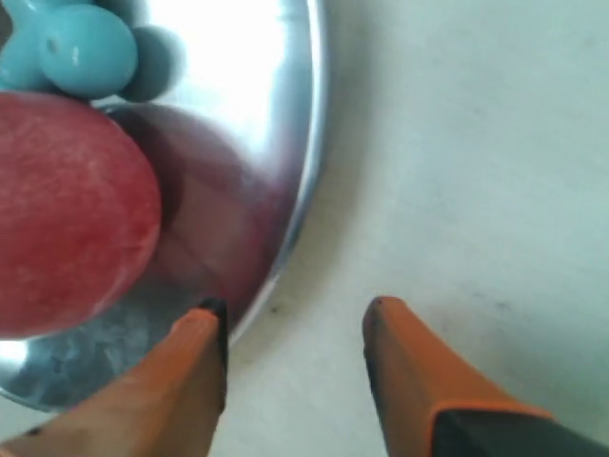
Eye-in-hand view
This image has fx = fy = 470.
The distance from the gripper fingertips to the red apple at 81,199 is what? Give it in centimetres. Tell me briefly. That's about 7.5 centimeters.
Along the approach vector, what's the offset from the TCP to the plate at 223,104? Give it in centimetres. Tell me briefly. It's 6.5 centimeters.
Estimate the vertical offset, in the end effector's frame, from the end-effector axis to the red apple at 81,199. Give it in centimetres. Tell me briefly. The gripper should go 2.6 centimeters up.
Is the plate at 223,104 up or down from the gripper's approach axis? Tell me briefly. You'd move up.
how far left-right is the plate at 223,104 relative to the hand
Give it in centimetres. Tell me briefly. Roughly 2.7 centimeters left for the plate at 223,104.
